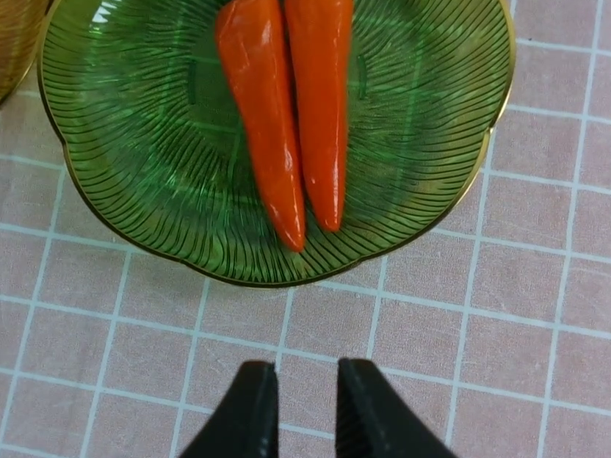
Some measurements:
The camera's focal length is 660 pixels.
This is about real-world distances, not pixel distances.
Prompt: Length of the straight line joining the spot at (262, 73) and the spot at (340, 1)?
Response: In the real scene, the spot at (262, 73) and the spot at (340, 1) are separated by 0.056 meters, point to point.

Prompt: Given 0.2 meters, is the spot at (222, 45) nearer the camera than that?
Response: No.

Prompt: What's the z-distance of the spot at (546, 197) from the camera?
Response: Judging by eye, the spot at (546, 197) is 0.375 meters from the camera.

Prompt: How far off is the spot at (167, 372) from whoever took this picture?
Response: The spot at (167, 372) appears at a camera distance of 0.364 meters.

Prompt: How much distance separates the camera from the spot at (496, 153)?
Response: The distance from the camera to the spot at (496, 153) is 0.380 meters.

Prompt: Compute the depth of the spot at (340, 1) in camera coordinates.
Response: In camera coordinates, the spot at (340, 1) has a depth of 0.356 meters.

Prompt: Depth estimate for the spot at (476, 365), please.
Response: The camera's distance to the spot at (476, 365) comes out to 0.361 meters.

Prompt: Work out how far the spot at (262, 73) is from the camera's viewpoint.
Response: From the viewpoint of this photo, the spot at (262, 73) is 0.355 meters away.

